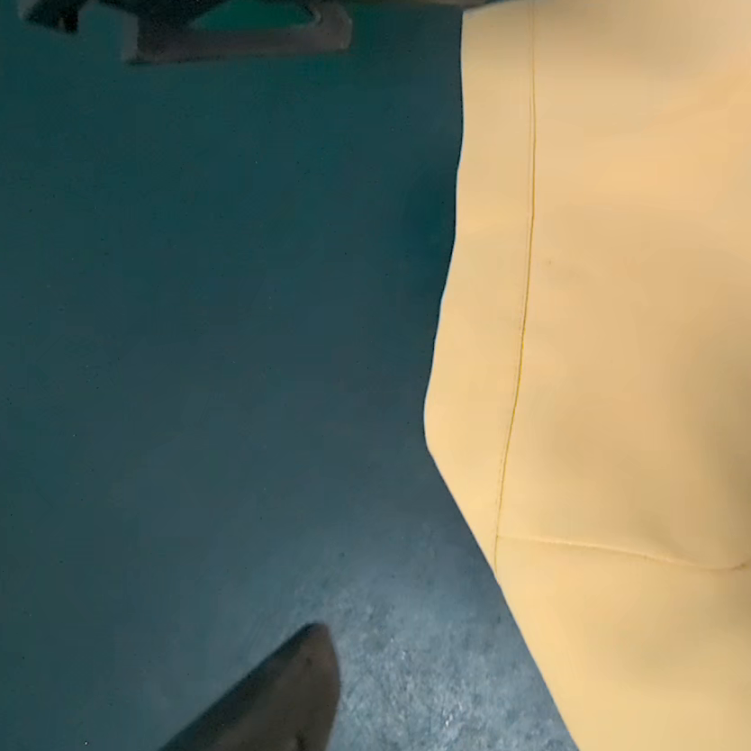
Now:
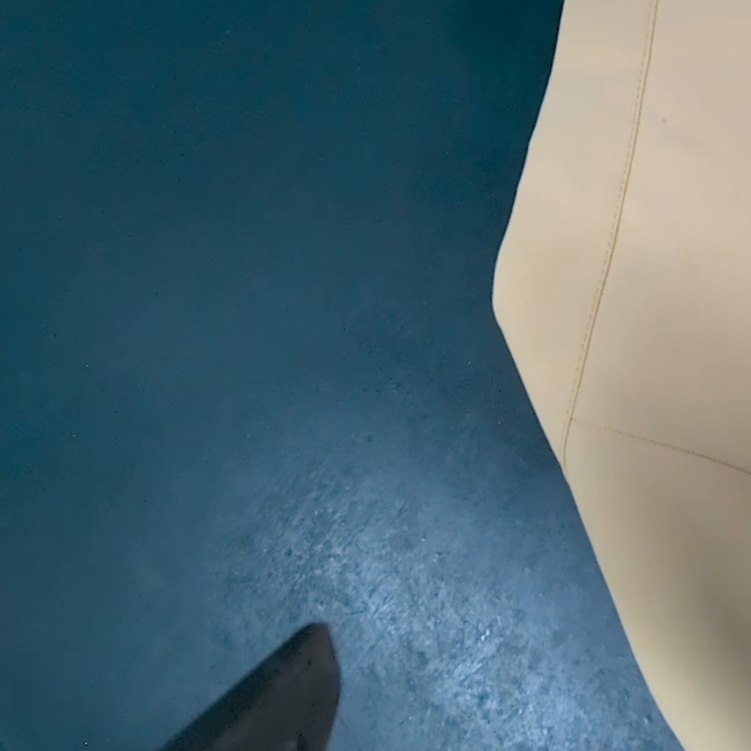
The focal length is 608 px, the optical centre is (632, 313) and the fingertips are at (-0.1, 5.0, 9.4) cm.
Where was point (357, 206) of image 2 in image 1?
[315, 367]
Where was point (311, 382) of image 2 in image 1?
[289, 513]
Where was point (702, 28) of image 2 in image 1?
[572, 189]
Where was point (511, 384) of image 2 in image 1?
[449, 505]
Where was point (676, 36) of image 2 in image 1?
[552, 198]
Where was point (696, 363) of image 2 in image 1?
[599, 465]
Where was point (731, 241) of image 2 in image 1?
[613, 362]
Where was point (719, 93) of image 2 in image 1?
[589, 240]
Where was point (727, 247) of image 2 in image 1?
[610, 367]
